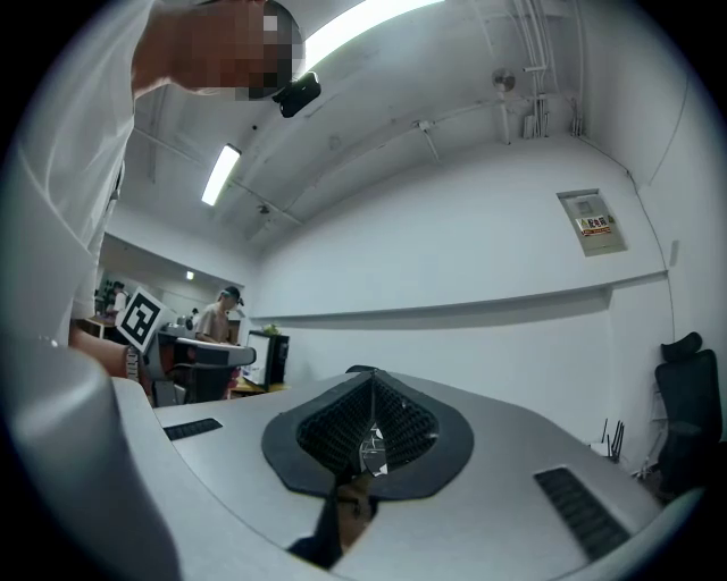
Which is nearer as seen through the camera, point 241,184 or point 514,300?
point 514,300

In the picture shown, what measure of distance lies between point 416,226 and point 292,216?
2221mm

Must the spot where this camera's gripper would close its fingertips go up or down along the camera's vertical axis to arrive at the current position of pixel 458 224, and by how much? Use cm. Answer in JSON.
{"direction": "up", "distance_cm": 56.6}

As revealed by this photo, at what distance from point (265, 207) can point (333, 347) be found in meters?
2.696

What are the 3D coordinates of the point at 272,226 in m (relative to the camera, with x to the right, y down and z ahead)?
(-1.941, -1.265, 3.052)

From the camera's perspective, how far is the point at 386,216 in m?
1.679

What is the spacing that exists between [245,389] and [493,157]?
2.971 m

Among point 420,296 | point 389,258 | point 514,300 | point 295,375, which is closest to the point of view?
point 514,300

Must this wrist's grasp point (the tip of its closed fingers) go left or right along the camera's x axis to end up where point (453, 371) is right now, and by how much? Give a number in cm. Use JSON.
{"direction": "right", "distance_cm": 60.5}

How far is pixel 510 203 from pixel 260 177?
121.08 inches

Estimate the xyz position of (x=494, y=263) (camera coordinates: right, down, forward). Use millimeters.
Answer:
(836, -171, 989)

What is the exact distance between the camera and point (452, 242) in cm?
120.3

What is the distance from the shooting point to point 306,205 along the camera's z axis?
7.919ft

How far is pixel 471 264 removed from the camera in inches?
42.54

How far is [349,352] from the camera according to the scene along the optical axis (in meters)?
1.646

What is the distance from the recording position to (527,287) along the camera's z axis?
32.82 inches

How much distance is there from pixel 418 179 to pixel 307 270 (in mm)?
1760

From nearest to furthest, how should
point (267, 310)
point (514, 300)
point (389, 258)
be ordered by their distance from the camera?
point (514, 300) < point (389, 258) < point (267, 310)

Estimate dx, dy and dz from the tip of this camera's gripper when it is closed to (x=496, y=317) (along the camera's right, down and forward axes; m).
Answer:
(0.879, 0.136, 0.901)

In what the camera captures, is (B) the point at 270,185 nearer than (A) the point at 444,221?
No

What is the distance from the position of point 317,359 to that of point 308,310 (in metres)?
0.591

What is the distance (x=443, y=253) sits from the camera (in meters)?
1.223

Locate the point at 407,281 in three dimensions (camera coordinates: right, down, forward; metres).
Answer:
(0.303, -0.060, 1.341)

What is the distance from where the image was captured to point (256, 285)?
3365mm

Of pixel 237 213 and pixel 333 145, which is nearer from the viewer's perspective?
pixel 333 145

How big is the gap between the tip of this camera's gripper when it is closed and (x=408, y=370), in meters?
1.341

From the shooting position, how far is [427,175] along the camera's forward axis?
1.521 metres
